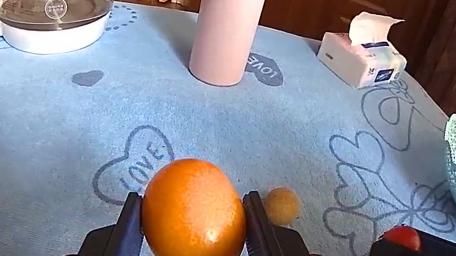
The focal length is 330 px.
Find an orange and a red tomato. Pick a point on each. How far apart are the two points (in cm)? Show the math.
Orange: at (191, 207), depth ~ 10.2 cm
Red tomato: at (405, 236), depth ~ 16.2 cm
Difference across the image ~ 13.6 cm
Depth difference = 16.2 - 10.2 = 6.0 cm
Total distance = sqrt(difference across the image**2 + depth difference**2) = sqrt(13.6**2 + 6.0**2) = 14.9 cm
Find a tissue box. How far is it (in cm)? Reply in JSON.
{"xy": [372, 62], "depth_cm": 41.6}
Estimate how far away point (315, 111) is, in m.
0.360
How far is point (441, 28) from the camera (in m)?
0.880
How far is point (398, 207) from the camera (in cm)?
25.8
